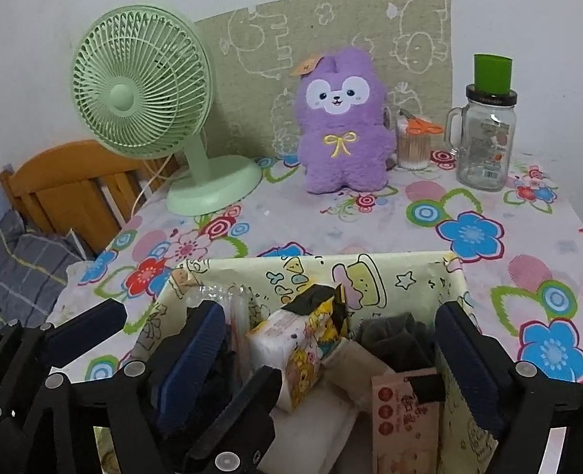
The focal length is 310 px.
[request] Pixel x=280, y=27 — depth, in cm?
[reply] That's 42.1 centimeters.
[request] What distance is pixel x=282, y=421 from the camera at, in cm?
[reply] Somewhere near 14.9 centimeters.
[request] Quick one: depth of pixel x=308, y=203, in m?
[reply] Approximately 0.426 meters.
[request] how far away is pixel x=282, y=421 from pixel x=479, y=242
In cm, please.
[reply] About 28.0 centimeters, straight-line.
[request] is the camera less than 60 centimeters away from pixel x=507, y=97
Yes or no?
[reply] Yes.
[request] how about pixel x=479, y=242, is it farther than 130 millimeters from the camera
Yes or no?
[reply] Yes.
